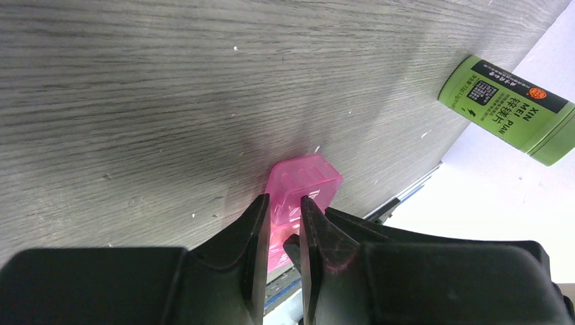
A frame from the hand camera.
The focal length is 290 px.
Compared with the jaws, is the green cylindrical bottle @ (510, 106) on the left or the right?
I'm going with right.

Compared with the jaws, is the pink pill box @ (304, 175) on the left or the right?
I'm going with right.

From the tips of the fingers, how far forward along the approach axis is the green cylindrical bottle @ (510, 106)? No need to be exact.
About 10 centimeters, forward only.

